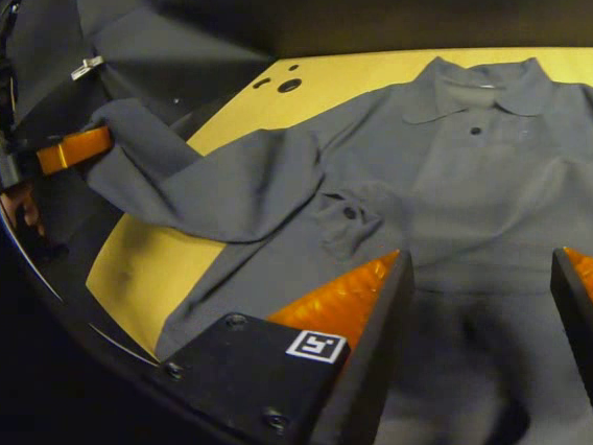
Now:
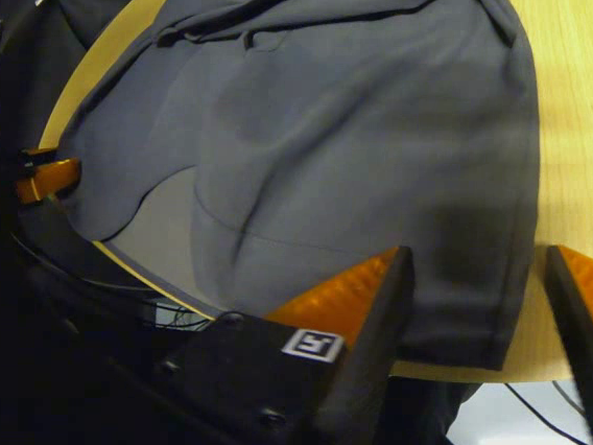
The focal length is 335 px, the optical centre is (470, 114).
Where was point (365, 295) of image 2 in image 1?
on the gripper
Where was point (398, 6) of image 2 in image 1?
out of view
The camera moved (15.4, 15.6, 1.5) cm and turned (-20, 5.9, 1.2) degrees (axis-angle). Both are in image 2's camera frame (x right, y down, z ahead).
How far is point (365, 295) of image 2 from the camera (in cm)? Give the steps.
In image 1: it moves with the camera, so can't triangulate
Depth: about 9.6 cm
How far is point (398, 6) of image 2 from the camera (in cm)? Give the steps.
In image 1: out of view, so can't triangulate
Depth: about 23.4 cm
